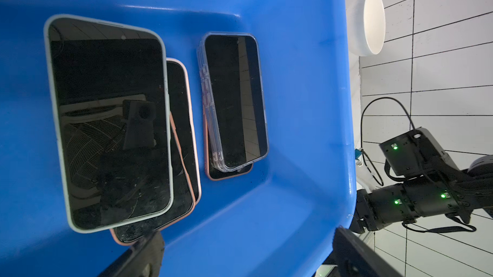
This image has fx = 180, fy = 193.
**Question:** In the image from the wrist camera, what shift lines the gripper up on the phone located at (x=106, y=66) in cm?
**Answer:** I'd say 10.5 cm to the left and 6.8 cm up.

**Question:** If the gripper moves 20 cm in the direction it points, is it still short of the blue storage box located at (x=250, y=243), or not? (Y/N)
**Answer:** N

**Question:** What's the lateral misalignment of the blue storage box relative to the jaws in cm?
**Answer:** About 1.2 cm to the right.

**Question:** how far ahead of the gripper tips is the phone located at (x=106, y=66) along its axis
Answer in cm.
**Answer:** Around 8.7 cm to go.

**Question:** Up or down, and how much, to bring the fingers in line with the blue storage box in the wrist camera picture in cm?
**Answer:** The blue storage box is 11.8 cm down.

